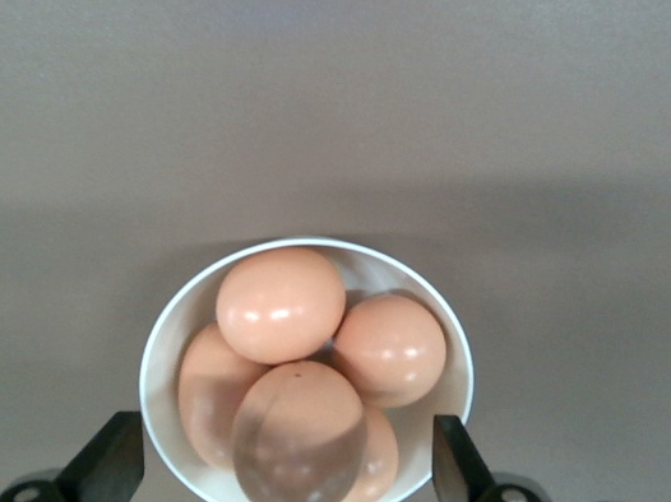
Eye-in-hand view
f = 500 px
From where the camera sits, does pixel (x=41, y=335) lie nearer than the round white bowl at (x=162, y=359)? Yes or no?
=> no
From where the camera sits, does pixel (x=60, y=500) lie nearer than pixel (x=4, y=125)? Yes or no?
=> yes
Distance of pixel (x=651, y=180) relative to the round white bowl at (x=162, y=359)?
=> 8.2 inches
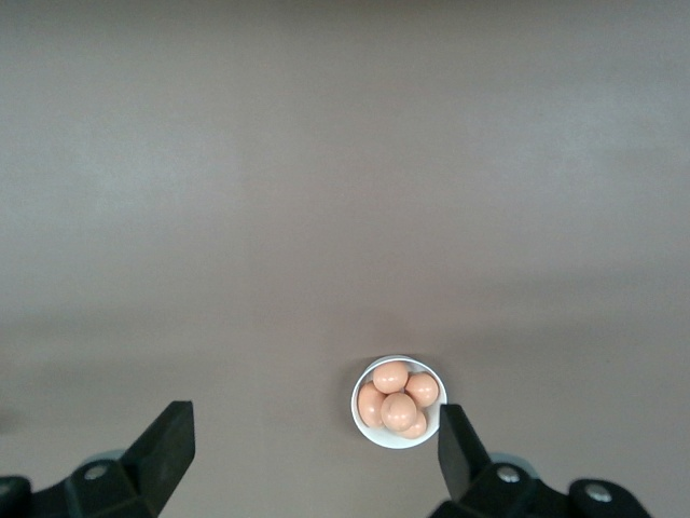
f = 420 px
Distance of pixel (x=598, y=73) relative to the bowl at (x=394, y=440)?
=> 20.4 inches
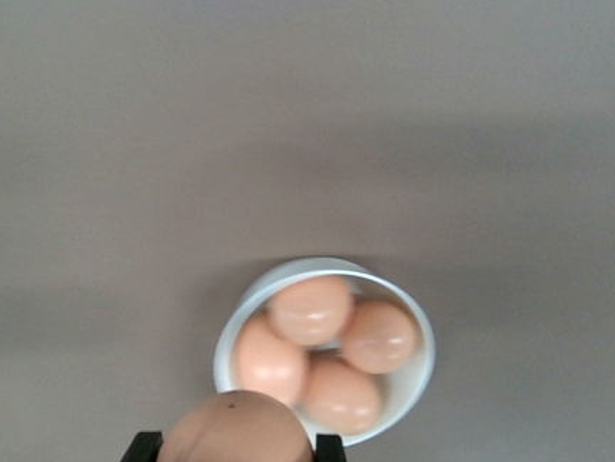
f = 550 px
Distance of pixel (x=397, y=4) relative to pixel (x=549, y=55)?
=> 3.4 inches
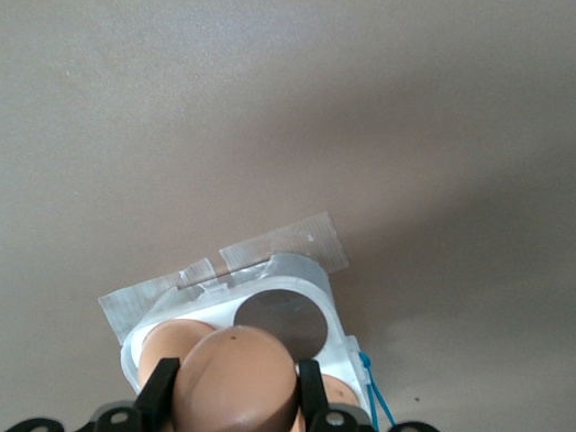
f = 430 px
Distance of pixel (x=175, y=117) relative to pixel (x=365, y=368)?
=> 5.7 inches
